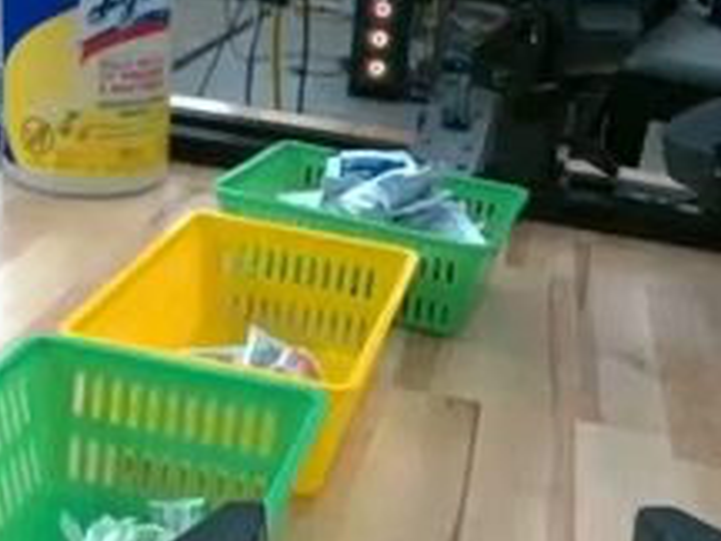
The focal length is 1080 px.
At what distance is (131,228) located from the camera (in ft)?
2.231

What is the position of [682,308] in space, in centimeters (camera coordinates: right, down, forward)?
(19.7, 2.4, 66.2)

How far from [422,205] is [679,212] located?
25.0 cm

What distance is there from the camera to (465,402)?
20.74 inches

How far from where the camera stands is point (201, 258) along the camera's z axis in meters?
0.537

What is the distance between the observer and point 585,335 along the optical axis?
0.611 m

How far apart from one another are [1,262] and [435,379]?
0.257m

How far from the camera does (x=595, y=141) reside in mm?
776

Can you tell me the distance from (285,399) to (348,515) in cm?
7.3

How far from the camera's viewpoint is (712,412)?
54.7cm

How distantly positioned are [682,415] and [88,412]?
0.299m

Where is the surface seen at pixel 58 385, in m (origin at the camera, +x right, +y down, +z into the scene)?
(-0.112, 0.043, 0.397)

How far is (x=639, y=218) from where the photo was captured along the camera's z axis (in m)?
0.780

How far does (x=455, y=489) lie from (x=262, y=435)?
0.347 ft

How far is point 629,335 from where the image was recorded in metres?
0.617

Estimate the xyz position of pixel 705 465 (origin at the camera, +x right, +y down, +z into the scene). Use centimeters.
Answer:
(16.1, 9.1, 49.8)

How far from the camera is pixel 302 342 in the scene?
1.774ft

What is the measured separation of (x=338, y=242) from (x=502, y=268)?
19.9 centimetres
